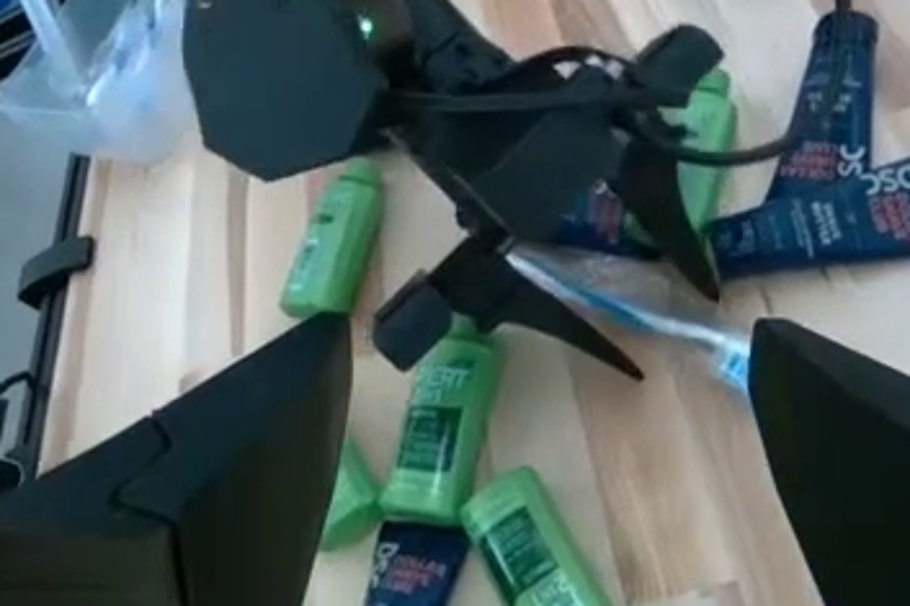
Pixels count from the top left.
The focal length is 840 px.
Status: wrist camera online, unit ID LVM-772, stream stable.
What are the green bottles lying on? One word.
Table

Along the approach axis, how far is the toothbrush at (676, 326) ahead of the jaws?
235 millimetres.

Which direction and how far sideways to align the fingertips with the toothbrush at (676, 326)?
Right 79 millimetres.

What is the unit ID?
LVM-772

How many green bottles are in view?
Five bottles

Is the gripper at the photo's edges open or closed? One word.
Open

